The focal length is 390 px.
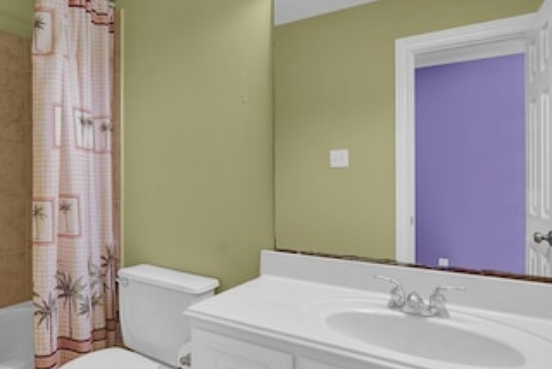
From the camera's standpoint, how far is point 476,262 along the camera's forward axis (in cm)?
134

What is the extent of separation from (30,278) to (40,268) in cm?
73

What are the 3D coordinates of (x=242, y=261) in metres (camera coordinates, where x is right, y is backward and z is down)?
(-0.17, -1.68, 0.32)

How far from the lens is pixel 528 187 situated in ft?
4.34

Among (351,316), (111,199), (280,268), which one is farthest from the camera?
(111,199)

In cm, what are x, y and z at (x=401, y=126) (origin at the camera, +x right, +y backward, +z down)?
(37, -140, -19)

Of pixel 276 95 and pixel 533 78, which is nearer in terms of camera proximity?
pixel 533 78

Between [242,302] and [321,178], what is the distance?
549 millimetres

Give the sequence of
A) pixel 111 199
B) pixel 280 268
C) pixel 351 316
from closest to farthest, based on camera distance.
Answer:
1. pixel 351 316
2. pixel 280 268
3. pixel 111 199

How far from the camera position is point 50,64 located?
4.98 feet

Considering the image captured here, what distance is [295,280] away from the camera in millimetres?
1532

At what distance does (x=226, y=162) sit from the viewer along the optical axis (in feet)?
5.62

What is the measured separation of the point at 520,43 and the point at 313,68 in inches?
22.9

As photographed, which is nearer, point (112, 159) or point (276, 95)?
point (276, 95)

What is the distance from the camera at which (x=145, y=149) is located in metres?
1.90

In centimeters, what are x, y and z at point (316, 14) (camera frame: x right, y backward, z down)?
(12, -152, -62)

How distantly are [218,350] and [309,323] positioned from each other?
264mm

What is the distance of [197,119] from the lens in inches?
69.5

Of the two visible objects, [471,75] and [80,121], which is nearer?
[471,75]

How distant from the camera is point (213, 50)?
5.66ft

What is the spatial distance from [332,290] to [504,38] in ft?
2.99

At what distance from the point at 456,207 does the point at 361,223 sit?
28cm

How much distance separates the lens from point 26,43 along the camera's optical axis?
6.67 ft
